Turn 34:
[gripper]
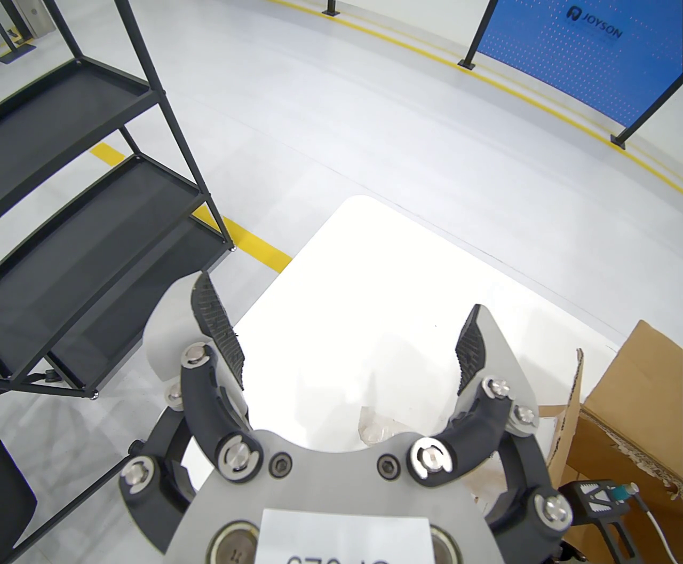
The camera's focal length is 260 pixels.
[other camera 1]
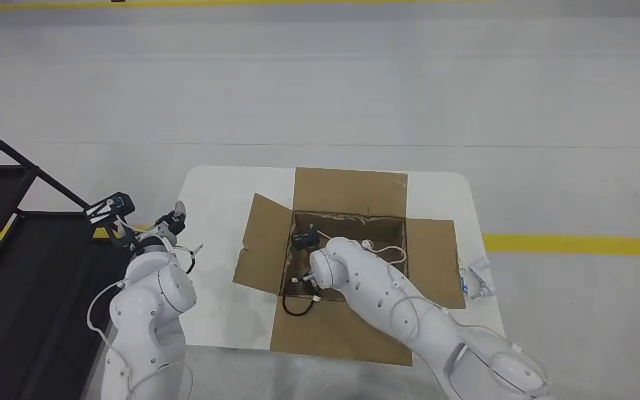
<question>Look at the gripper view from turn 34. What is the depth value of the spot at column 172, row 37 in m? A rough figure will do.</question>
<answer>Roughly 1.9 m.</answer>
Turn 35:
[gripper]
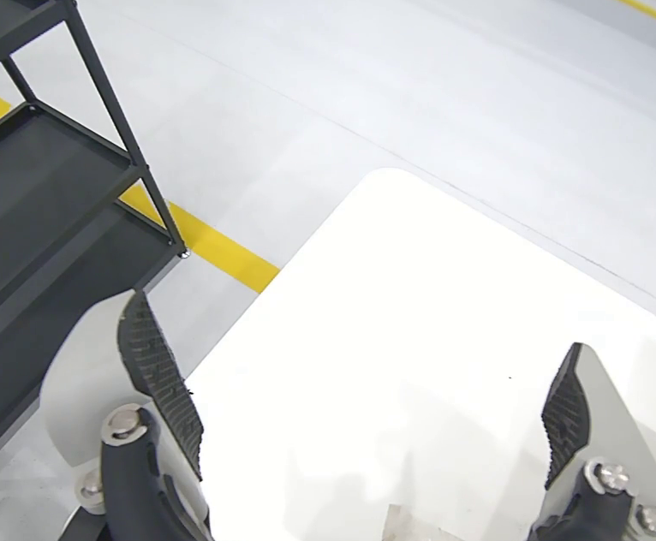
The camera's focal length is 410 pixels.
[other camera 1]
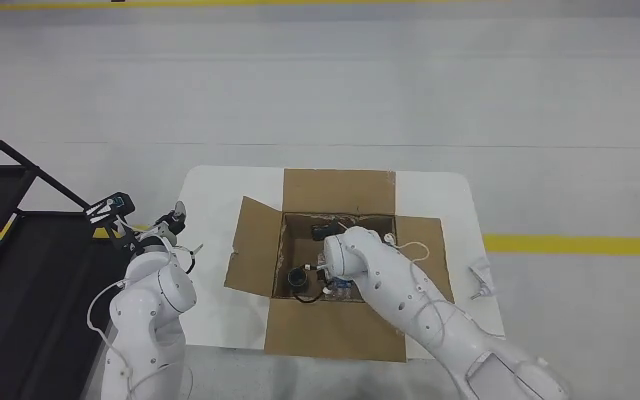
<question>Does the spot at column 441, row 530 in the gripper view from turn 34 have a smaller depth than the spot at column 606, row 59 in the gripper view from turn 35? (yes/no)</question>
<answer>Yes.</answer>
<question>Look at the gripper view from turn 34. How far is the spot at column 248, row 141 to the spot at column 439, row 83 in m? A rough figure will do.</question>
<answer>Roughly 1.6 m.</answer>
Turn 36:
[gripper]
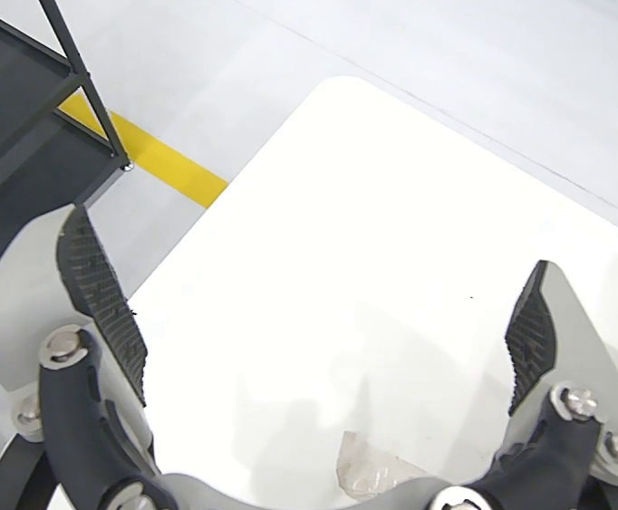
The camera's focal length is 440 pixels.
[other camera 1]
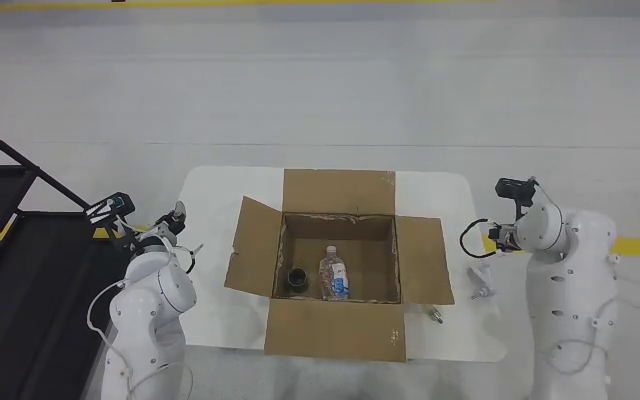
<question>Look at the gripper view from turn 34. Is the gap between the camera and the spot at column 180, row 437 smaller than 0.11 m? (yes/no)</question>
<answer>Yes.</answer>
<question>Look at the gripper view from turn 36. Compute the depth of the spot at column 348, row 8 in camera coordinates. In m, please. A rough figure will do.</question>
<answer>Roughly 1.4 m.</answer>
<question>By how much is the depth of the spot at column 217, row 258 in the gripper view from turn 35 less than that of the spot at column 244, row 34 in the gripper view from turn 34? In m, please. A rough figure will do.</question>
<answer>0.8 m.</answer>
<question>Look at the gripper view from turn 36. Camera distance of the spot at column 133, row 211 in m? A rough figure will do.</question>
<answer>Roughly 1.1 m.</answer>
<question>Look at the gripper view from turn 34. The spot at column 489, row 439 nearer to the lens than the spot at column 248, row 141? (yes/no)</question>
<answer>Yes.</answer>
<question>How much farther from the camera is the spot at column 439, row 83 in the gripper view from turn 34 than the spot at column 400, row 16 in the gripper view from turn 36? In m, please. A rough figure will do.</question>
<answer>0.4 m.</answer>
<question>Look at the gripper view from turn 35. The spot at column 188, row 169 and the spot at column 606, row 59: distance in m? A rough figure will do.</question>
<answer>Roughly 1.8 m.</answer>
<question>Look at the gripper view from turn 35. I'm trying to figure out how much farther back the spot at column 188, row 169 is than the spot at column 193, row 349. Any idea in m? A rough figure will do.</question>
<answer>Roughly 0.3 m.</answer>
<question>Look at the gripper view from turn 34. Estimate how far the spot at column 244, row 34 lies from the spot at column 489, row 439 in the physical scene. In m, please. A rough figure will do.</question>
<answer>Roughly 2.9 m.</answer>
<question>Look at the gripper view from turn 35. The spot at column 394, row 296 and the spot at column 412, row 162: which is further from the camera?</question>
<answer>The spot at column 412, row 162.</answer>
